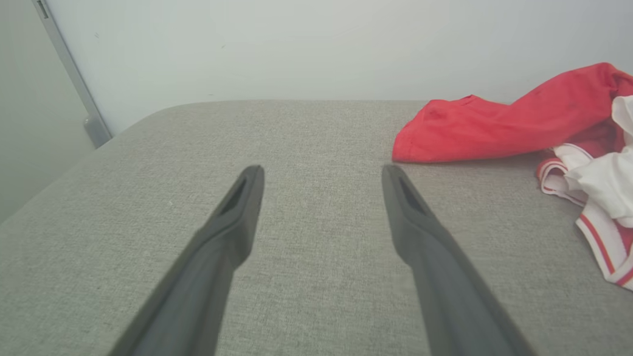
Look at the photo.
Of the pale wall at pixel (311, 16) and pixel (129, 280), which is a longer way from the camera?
The pale wall at pixel (311, 16).
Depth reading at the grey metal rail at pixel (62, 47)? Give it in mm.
About 689 mm.
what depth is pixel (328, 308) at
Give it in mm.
About 193 mm.
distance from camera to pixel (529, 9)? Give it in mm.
About 479 mm.
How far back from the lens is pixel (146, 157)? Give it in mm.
About 363 mm.
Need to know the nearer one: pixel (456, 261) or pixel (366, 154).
Pixel (456, 261).
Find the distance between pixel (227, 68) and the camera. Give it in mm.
About 663 mm.
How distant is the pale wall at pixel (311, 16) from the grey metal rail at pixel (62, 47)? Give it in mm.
About 609 mm.
